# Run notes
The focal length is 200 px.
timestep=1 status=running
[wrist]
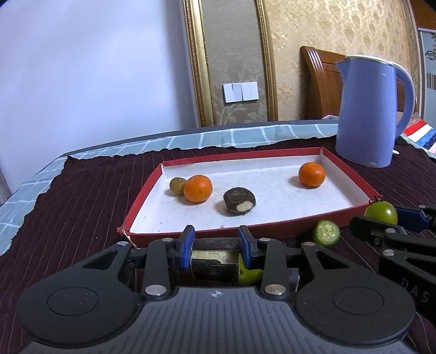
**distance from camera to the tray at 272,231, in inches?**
~8.1in

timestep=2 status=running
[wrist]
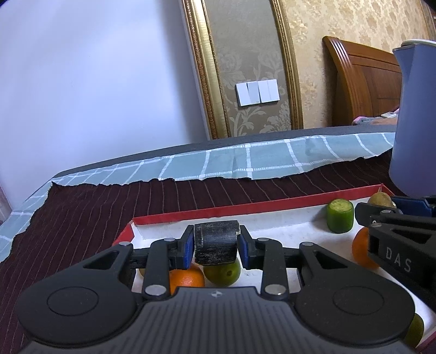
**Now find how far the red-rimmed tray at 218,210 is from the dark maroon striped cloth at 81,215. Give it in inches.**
~10.8in

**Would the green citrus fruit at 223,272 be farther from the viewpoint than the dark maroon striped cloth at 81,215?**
No

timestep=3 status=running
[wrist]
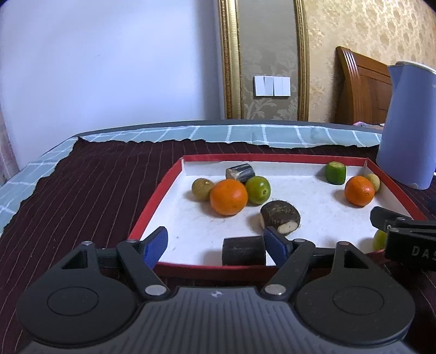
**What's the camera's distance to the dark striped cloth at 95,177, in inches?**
~13.5in

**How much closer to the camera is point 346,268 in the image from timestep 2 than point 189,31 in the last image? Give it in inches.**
25.3in

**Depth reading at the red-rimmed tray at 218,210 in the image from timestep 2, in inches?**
~8.7in

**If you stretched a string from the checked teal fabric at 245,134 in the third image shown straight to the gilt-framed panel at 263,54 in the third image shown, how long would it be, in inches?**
~19.5in

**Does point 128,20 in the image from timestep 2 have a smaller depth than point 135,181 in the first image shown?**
No

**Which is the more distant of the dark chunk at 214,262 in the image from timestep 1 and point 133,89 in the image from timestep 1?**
Point 133,89 in the image from timestep 1

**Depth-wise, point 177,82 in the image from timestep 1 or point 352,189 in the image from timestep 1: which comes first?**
Point 352,189 in the image from timestep 1

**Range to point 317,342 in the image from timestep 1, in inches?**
~1.4in

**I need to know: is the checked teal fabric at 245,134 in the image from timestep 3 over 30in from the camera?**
No

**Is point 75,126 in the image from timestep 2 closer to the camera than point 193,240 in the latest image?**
No

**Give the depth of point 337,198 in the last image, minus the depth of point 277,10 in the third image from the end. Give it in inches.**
-21.0in

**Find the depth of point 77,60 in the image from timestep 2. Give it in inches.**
~23.8in

